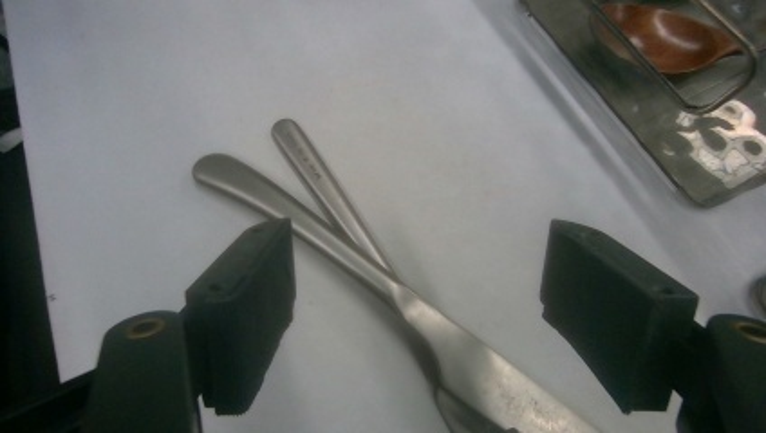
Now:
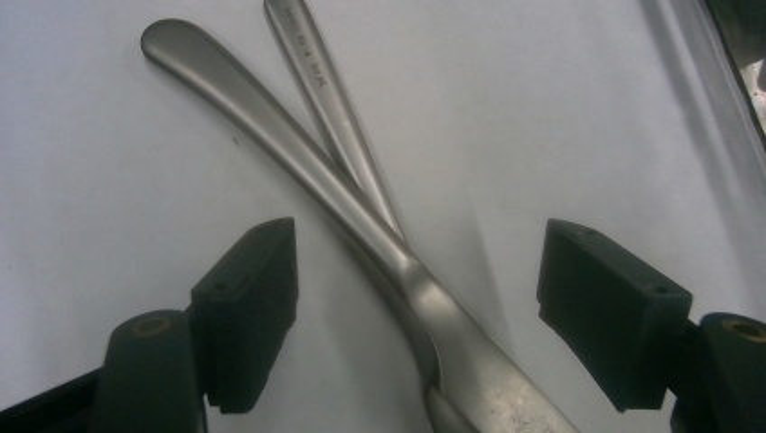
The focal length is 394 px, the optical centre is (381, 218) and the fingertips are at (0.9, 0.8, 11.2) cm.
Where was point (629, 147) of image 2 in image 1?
[554, 180]
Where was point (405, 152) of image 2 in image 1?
[386, 213]
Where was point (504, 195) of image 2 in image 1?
[467, 232]
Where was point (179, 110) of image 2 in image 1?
[220, 212]
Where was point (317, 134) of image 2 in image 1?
[319, 211]
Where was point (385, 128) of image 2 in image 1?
[368, 199]
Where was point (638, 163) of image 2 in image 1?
[564, 190]
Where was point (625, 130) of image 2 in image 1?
[548, 169]
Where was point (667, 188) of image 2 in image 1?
[592, 204]
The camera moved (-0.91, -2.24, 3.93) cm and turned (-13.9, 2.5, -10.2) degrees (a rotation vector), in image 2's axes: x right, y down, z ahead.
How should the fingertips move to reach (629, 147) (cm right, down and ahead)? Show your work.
Match in image 1: (554, 180)
Lens distortion: small
With the camera's turn undone = (554, 180) rotated by (13.9, -2.5, 10.2) degrees = (554, 113)
Parallax in x = 554 - 629 = -75 px
Pixels from centre = 554 - 381 = 173 px
Depth = (focal length * move right - pixels from centre * move ahead) / parallax = (394 * (-0.91) - 173 * 3.93) / (-75) = (-358.54 - 679.89) / (-75) = -1038.43 / (-75) = 13.8 cm
Right of the camera = (x - centre x) * depth / focal length = (629 - 381) * 13.8 / 394 = 8.7 cm
Down from the camera = (y - centre y) * depth / focal length = (147 - 218) * 13.8 / 394 = -2.5 cm
Offset = (right, down, depth) - fingertips = (8.7, -2.5, 13.8) - (0.9, 0.8, 11.2) = (7.8, -3.3, 2.6) cm
If I closed now, would that point be between the fingertips? no
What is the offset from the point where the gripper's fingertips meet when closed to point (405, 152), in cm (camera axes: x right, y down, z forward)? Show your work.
Match in image 1: (386, 213)
Lens distortion: small
With the camera's turn undone = (386, 213) rotated by (13.9, -2.5, 10.2) degrees = (378, 115)
Parallax in y = 115 - 152 = -37 px
Pixels from centre = 115 - 218 = -103 px
Depth = (focal length * move down - pixels from centre * move ahead) / parallax = (394 * (-2.24) - (-103) * 3.93) / (-37) = (-882.56 - (-404.79)) / (-37) = -477.77 / (-37) = 12.9 cm
Right of the camera = (x - centre x) * depth / focal length = (405 - 381) * 12.9 / 394 = 0.8 cm
Down from the camera = (y - centre y) * depth / focal length = (152 - 218) * 12.9 / 394 = -2.2 cm
Offset = (right, down, depth) - fingertips = (0.8, -2.2, 12.9) - (0.9, 0.8, 11.2) = (-0.1, -3.0, 1.7) cm
If I closed now, would that point be between the fingertips? no
